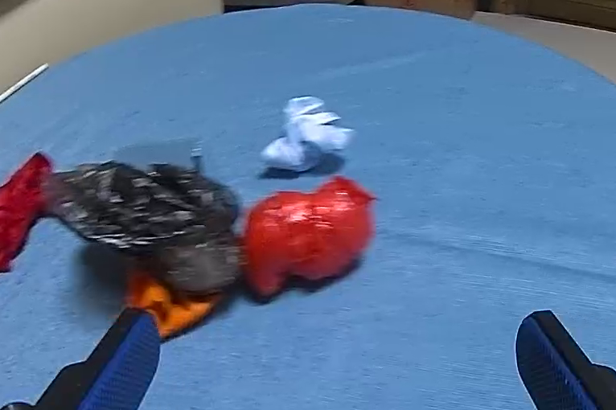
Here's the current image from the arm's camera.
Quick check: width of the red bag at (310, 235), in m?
Just about 0.070 m.
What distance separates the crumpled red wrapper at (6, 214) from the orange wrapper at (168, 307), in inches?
It comes to 6.8 in.
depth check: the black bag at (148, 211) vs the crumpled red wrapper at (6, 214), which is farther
I'd go with the crumpled red wrapper.
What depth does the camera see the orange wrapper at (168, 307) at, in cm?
I'd say 23.4 cm.
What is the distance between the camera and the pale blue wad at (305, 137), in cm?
33.8 cm or so.
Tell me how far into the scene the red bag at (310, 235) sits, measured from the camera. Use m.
0.244 m or so.
